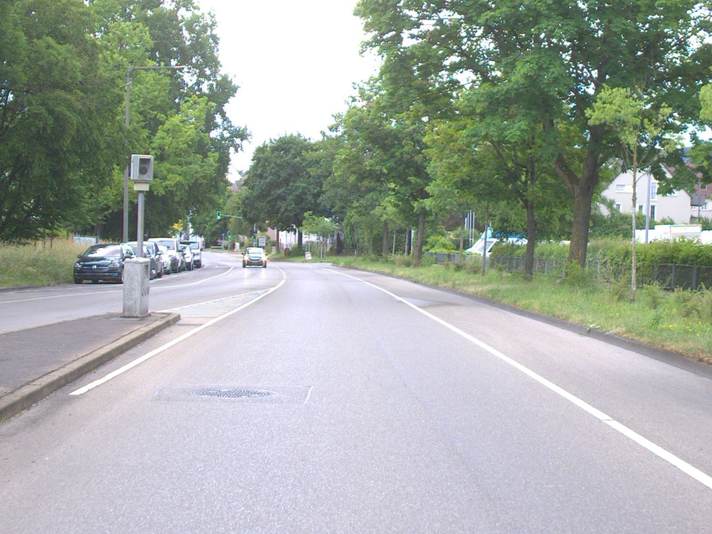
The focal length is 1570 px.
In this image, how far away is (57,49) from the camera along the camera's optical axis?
56.1 m

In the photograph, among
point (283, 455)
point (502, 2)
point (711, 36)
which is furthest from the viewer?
point (711, 36)

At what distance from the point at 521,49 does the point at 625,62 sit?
170 inches

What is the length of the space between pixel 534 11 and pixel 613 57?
509cm

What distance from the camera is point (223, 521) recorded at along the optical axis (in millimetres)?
8569

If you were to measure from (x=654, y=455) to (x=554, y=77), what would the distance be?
27.0 metres

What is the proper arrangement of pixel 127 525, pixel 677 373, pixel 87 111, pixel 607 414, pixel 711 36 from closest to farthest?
pixel 127 525, pixel 607 414, pixel 677 373, pixel 711 36, pixel 87 111

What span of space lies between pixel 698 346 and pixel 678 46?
23.6 m

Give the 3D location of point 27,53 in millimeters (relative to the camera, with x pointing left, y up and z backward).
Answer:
(11862, 7652, -56866)

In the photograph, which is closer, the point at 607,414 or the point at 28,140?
the point at 607,414

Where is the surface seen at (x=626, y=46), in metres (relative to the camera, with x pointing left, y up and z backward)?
(-6.55, 5.30, -37.96)

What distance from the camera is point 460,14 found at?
142 ft

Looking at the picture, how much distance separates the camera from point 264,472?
10290mm

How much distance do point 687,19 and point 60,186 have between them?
36344 mm

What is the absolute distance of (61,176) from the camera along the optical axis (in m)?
67.0

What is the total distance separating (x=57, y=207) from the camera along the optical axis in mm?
70047

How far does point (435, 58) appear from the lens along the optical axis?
44.2m

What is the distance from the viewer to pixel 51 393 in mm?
14309

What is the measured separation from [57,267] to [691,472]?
45363 millimetres

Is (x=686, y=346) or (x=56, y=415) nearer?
(x=56, y=415)

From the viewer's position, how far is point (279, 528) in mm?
8286

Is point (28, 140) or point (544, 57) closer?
point (544, 57)

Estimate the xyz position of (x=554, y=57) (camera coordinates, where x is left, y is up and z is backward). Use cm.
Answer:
(-480, 504, -3786)
